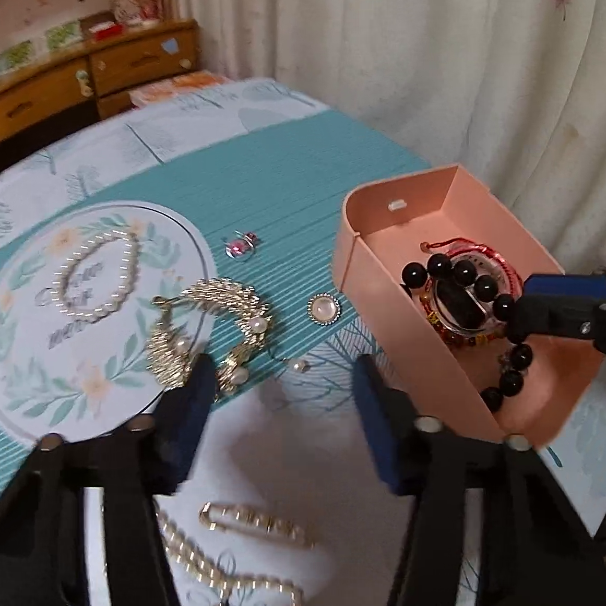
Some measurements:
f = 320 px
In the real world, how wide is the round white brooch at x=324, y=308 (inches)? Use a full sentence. The true width of the round white brooch at x=324, y=308 is 0.8in.
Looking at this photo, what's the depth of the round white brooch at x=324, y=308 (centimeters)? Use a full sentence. From the viewpoint of this photo, the round white brooch at x=324, y=308 is 18.5cm away.
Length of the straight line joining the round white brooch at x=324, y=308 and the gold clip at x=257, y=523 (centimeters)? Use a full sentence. The round white brooch at x=324, y=308 and the gold clip at x=257, y=523 sit about 12.3cm from each other.
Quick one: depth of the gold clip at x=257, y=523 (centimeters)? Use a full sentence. Along the camera's viewing axis, the gold clip at x=257, y=523 is 11.6cm out.
